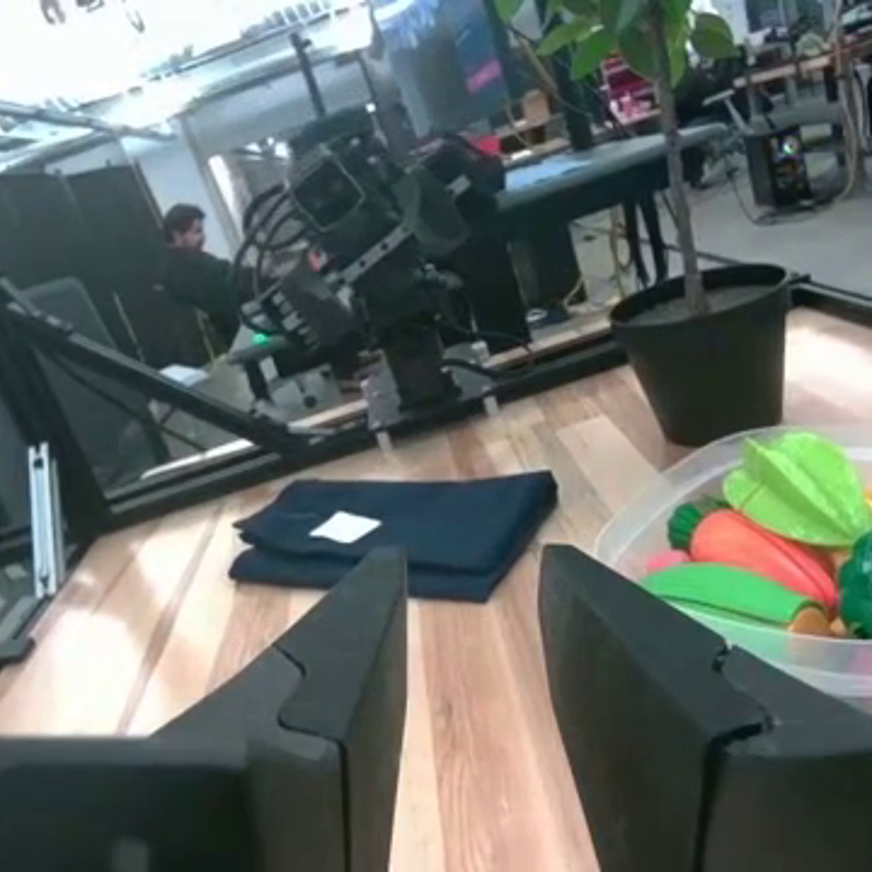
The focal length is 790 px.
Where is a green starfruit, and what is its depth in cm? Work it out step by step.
Pixel: (805, 485)
Edge pixels: (784, 537), (832, 441)
Size in the image = √((832 − 784)² + (537 − 441)²) = 107 px
Actual size ≈ 5.0 cm
Depth = focal length × actual size / size in the image = 790 × 5.0 / 107 = 36.9 cm
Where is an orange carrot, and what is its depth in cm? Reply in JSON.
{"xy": [756, 555], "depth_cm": 34.5}
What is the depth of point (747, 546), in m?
0.352
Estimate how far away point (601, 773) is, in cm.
8.2
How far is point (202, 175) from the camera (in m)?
4.579
